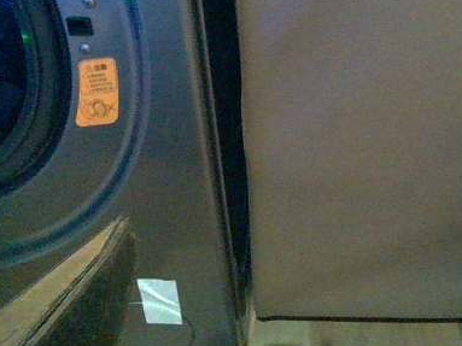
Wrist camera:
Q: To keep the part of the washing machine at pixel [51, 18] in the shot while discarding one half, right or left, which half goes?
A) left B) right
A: B)
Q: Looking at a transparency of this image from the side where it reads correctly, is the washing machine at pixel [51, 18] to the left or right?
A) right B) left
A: B)
